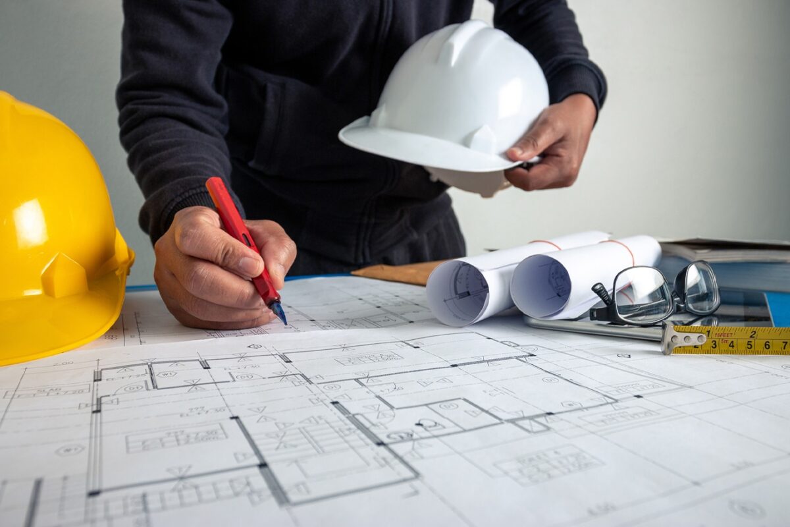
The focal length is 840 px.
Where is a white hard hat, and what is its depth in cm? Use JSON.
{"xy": [455, 101], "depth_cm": 89.1}
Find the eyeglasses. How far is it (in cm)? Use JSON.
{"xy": [657, 294], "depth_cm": 75.8}
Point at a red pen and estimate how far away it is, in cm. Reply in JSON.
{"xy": [245, 238], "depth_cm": 74.8}
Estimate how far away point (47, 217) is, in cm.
70.0
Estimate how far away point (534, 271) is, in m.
0.788
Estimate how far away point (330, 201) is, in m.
1.113
